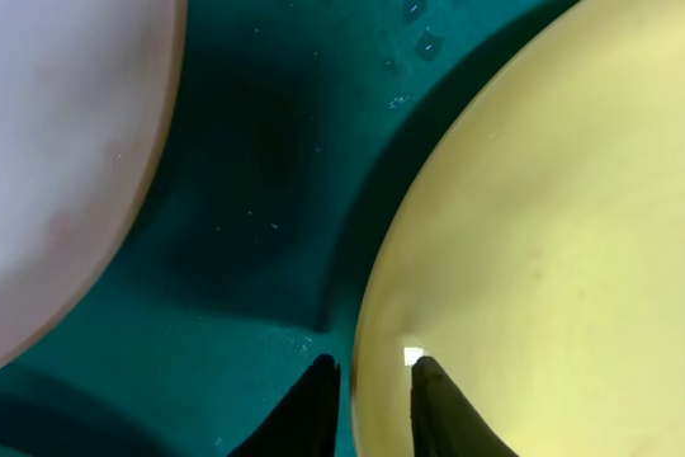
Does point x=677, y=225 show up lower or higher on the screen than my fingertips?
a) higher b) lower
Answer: a
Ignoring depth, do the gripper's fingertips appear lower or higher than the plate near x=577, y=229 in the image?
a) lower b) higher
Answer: a
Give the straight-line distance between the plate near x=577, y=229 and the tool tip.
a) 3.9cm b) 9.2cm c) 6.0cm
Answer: c
